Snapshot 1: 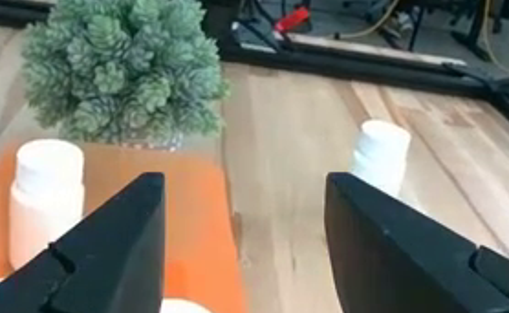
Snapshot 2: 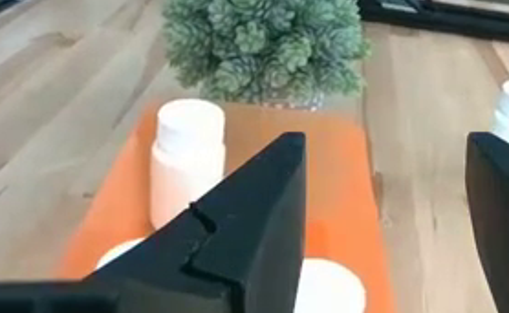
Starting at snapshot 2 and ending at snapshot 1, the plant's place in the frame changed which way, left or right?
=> left
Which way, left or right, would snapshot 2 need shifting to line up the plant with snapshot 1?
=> left
